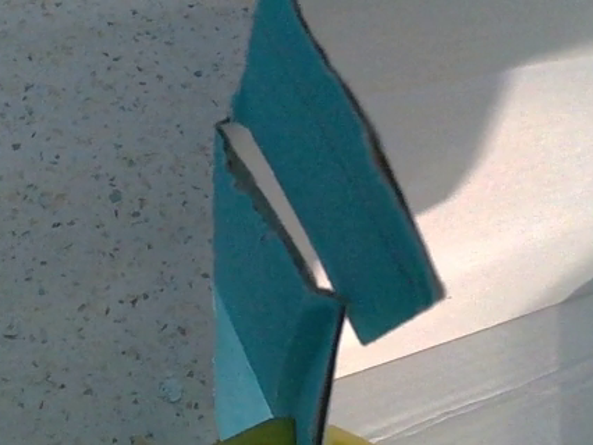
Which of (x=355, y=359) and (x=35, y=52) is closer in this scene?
(x=355, y=359)

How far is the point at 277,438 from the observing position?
3.22 inches

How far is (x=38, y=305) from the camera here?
174 mm

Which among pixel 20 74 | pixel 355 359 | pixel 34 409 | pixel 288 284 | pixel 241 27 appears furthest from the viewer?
pixel 241 27

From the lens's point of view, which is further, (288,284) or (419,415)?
(419,415)

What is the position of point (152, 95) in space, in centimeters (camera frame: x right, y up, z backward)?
(-5.6, 4.9, -21.4)

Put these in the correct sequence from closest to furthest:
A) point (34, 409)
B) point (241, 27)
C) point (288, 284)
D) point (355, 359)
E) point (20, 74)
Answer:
point (288, 284) → point (34, 409) → point (355, 359) → point (20, 74) → point (241, 27)

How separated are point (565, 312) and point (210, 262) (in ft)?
0.480

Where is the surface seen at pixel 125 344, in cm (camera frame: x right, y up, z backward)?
(-5.6, -4.0, -17.6)

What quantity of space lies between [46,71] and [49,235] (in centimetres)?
6.6

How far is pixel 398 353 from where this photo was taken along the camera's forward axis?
0.638 ft

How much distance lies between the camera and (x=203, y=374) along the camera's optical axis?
178 millimetres

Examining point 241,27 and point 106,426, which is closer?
point 106,426

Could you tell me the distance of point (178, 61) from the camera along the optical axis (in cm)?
22.3

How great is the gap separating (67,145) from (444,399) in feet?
0.545

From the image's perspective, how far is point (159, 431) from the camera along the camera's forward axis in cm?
16.8

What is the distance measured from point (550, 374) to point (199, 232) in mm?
146

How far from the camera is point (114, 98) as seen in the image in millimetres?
210

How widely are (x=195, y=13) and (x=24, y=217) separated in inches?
4.40

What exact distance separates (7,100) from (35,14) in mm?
40

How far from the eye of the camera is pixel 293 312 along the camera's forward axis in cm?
8.1

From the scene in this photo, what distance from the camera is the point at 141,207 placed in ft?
0.640

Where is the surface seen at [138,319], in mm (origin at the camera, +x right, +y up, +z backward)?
(-53, -33, -180)
